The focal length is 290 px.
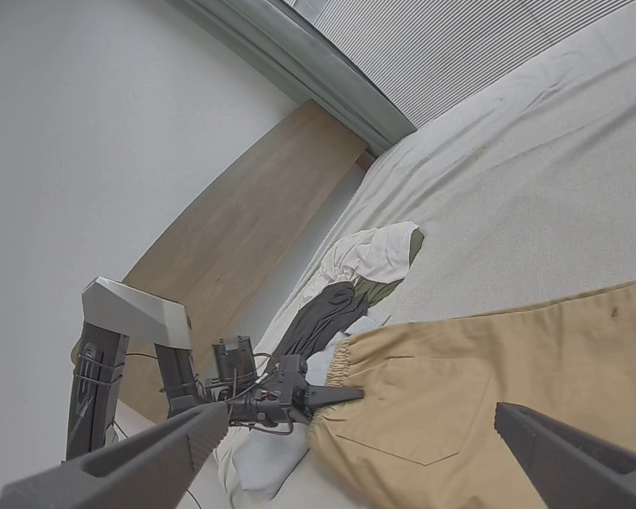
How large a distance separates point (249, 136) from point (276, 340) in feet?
2.993

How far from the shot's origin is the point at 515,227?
1.113ft

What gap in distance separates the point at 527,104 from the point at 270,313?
3.349 ft

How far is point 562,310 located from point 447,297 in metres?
0.172

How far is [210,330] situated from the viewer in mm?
946

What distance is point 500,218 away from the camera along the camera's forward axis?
37.6 centimetres

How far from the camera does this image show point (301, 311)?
66.0cm

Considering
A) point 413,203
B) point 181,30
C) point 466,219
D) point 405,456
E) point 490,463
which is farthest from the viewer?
point 181,30

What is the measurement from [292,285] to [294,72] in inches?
39.37

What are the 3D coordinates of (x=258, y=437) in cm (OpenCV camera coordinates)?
(-11.5, 32.4, 46.4)

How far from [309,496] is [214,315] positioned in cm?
73.6

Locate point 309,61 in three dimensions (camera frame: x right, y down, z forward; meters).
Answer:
(-0.062, -0.875, 1.186)

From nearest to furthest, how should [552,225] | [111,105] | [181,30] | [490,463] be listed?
[490,463]
[552,225]
[111,105]
[181,30]

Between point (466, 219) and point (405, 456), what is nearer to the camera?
point (405, 456)

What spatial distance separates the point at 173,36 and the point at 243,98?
20.56 inches

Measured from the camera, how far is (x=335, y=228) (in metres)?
1.126

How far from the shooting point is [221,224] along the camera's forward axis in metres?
1.066

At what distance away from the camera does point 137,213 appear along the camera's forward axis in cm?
97.9

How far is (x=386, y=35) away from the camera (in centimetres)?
106.4

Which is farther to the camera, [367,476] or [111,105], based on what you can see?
[111,105]

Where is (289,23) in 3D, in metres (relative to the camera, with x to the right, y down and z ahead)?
(-0.161, -1.038, 1.110)

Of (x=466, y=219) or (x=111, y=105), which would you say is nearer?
(x=466, y=219)

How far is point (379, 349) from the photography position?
0.361 meters
